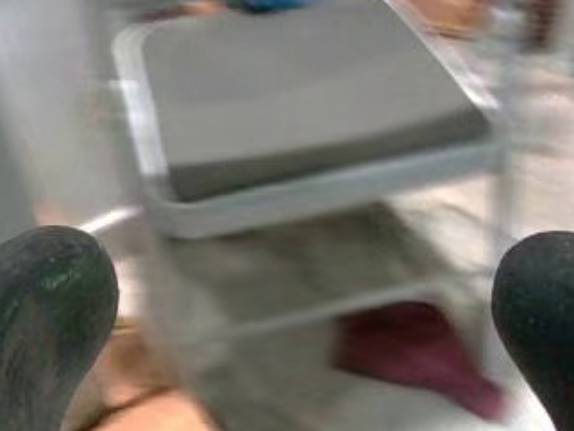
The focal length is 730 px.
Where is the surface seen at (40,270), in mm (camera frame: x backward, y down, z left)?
(-81, 6, 28)

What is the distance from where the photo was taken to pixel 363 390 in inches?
37.06

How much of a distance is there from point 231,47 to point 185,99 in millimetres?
101

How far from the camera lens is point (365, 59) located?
80.2cm

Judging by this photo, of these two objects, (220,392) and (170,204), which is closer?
(170,204)

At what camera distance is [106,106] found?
0.666 metres

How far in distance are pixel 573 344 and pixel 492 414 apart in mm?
883

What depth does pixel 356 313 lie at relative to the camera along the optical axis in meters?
1.023

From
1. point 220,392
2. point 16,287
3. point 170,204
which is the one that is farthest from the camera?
point 220,392

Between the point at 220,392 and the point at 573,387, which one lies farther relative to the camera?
the point at 220,392

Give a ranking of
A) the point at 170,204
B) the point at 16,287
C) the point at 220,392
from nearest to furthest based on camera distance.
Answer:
the point at 16,287 < the point at 170,204 < the point at 220,392

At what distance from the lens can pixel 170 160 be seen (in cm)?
69.7

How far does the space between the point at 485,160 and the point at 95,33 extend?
387mm

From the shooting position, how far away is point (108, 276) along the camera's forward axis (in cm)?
10.0

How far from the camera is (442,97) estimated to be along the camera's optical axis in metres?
0.752

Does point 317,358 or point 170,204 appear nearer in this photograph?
point 170,204

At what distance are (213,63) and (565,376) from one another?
2.469ft

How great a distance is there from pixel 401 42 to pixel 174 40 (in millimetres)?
258

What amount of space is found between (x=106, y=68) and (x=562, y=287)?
1.952 feet

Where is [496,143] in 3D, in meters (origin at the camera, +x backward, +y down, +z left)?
(-0.722, -0.070, -0.203)

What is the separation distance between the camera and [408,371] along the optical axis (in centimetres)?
95.4

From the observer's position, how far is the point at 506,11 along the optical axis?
27.82 inches

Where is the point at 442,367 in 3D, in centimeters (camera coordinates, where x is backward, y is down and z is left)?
(-95.4, 19.6, -20.0)
